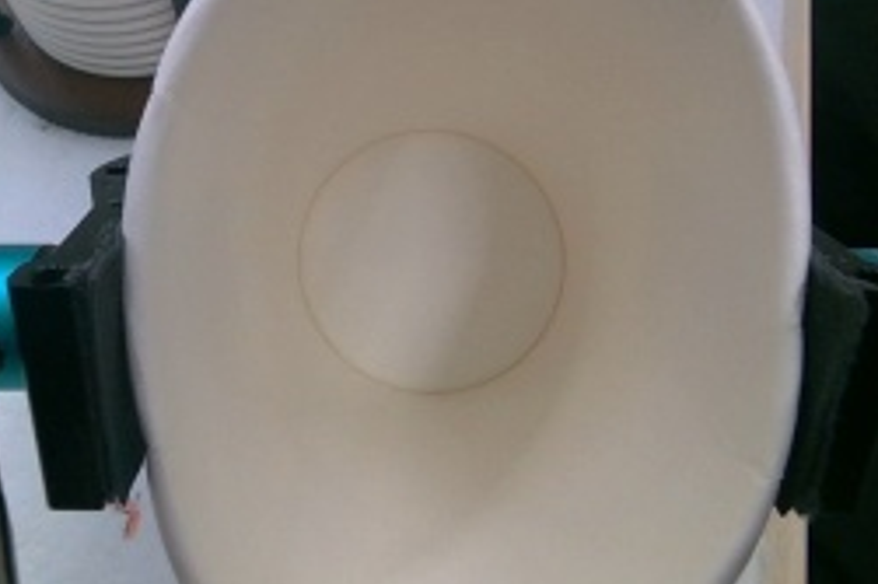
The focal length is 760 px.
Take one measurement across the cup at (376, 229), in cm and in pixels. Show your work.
Physical size ≈ 7.3 cm
Edges: (124, 229), (806, 229)
Size in pixels = 806 − 124 = 682 px
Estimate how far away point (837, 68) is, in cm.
37.0
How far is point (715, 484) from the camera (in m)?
0.082
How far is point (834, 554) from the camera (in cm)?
29.2
